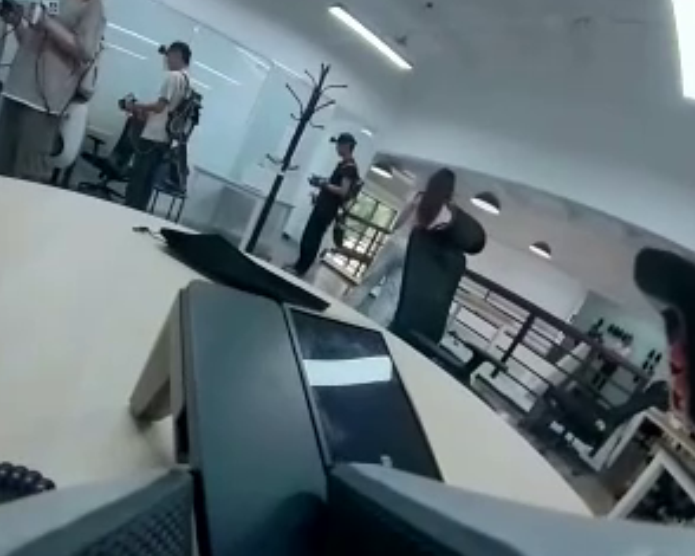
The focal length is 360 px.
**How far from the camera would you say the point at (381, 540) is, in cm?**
Looks like 7.3cm.

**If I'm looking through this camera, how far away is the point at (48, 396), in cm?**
It's about 14.2cm away.

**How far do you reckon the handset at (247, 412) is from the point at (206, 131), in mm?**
Approximately 4769mm.

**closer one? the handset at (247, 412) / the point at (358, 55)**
Going with the handset at (247, 412).

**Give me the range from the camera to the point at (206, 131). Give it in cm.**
Close to 412.4cm.

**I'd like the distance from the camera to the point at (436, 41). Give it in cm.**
I'd estimate 451.8cm.

